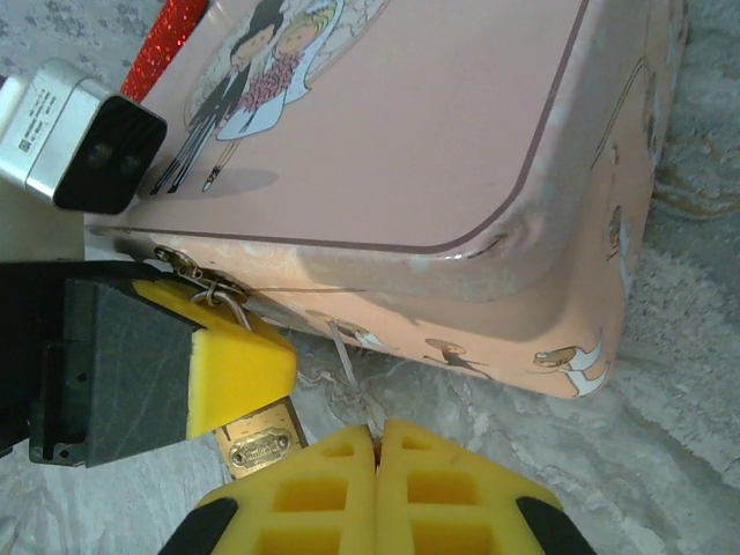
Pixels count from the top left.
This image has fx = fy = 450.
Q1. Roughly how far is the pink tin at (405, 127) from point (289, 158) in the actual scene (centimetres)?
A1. 4.1

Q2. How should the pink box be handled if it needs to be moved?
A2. Hold it firmly by its sides and keep it level, taking care not to scratch or dent the painted surface.

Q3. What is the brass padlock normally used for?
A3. It is used to keep something locked shut so that others can't open it.

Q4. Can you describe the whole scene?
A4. A pink box decorated with cartoon figures, including a bride and groom on top, rests on a grey marbled surface. A brass padlock is near its front edge, close to black and yellow gripper parts. A silver and black device and a glittery red item are at the upper left.

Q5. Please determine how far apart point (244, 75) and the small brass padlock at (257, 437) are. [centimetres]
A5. 14.2

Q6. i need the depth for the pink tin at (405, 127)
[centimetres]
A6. 10.2

